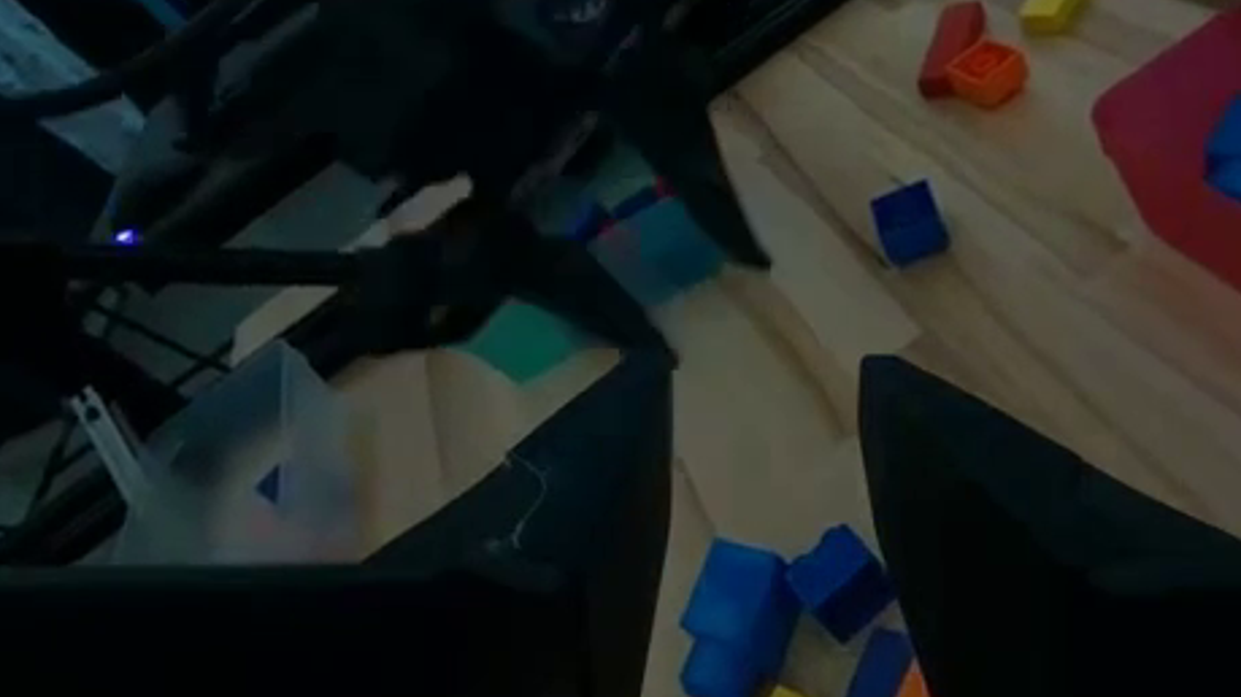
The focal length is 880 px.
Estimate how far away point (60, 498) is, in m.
0.71
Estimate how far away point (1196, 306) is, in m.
0.36
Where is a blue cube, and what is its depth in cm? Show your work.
Pixel: (836, 579)
Edges: (811, 549), (873, 617)
Size in pixels = sqrt((873 - 811)^2 + (617 - 549)^2) = 92 px
Physical size: about 3.5 cm
Distance from the camera = focal length * physical size / size in pixels = 880 * 3.5 / 92 = 33.5 cm
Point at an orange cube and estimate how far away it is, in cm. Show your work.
Pixel: (988, 71)
Edges: (956, 93), (1021, 54)
Size in pixels = sqrt((1021 - 956)^2 + (93 - 54)^2) = 76 px
Physical size: about 4.1 cm
Distance from the camera = focal length * physical size / size in pixels = 880 * 4.1 / 76 = 47.5 cm
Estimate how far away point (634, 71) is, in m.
0.27
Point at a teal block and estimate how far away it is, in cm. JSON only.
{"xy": [525, 341], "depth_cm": 52.9}
